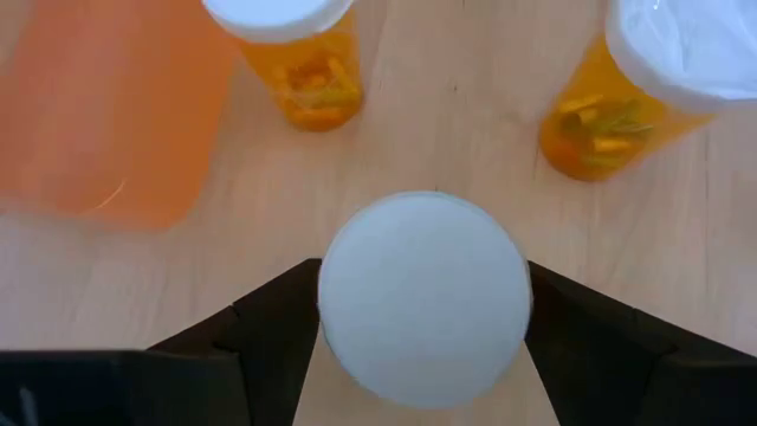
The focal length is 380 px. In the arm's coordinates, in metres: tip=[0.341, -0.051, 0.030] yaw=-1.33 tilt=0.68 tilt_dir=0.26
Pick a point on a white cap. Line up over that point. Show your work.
White cap: at (343, 295)
Spot straight below the gripper: (417, 283)
Gap right in the image ≈ -0.017 m
Gap up in the image ≈ -0.007 m
Image right, in the arm's axes = (cos(yaw), sin(yaw)) = (cos(-1.33), sin(-1.33)) = (0.238, -0.971)
Image up, in the arm's axes = (-sin(yaw), cos(yaw)) = (0.971, 0.238)
Move = gap right * image right + gap up * image up = -0.017 * (0.238, -0.971) + (-0.007) * (0.971, 0.238) = (-0.011, 0.015) m
New position = tip + move = (0.341, -0.051) + (-0.011, 0.015) = (0.330, -0.036) m
Length of the move = sqrt((-0.011)^2 + 0.015^2) = 0.019 m
Already lined up (within 0.02 m)? 0.019 < 0.02, so yes
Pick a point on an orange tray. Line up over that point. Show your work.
Orange tray: at (96, 107)
Spot straight below the gripper: (417, 283)
Gap right in the image ≈ -0.139 m
Gap up in the image ≈ 0.086 m
Image right, in the arm's axes = (cos(yaw), sin(yaw)) = (cos(-1.33), sin(-1.33)) = (0.238, -0.971)
Image up, in the arm's axes = (-sin(yaw), cos(yaw)) = (0.971, 0.238)
Move = gap right * image right + gap up * image up = -0.139 * (0.238, -0.971) + 0.086 * (0.971, 0.238) = (0.050, 0.155) m
New position = tip + move = (0.341, -0.051) + (0.050, 0.155) = (0.391, 0.104) m
Length of the move = sqrt(0.050^2 + 0.155^2) = 0.163 m
Already lined up (within 0.02 m)? 0.163 >= 0.02, so no
